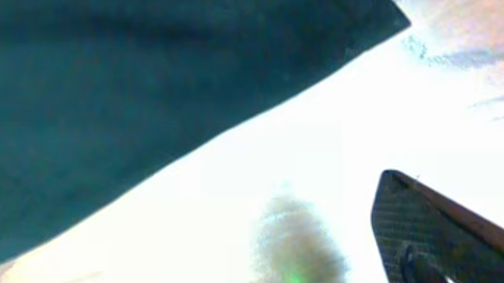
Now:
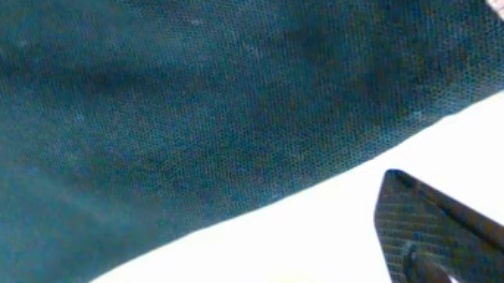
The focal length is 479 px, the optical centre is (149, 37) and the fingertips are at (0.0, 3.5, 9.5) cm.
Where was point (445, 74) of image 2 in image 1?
[362, 27]
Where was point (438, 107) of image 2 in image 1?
[358, 45]
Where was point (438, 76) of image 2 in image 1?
[358, 29]
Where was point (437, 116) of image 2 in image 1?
[357, 51]
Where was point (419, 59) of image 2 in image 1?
[349, 20]
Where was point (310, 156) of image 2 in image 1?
[293, 76]
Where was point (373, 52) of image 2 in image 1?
[326, 16]
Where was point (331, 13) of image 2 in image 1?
out of view
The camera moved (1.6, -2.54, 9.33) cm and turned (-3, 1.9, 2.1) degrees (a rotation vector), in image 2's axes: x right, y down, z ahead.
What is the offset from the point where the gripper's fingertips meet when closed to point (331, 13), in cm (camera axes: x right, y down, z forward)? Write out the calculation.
In image 1: out of view, so can't triangulate
Estimated depth ≈ 11.7 cm
Right of the camera = (x - centre x) · depth / focal length = (331 - 149) · 11.7 / 479 = 4.4 cm
Down from the camera = (y - centre y) · depth / focal length = (13 - 37) · 11.7 / 479 = -0.6 cm
From the fingertips = (right, down, depth) - fingertips = (4.4, -0.6, 11.7) - (0.0, 3.5, 9.5) = (4.4, -4.1, 2.2) cm
Would the fingertips close on that exact spot? no
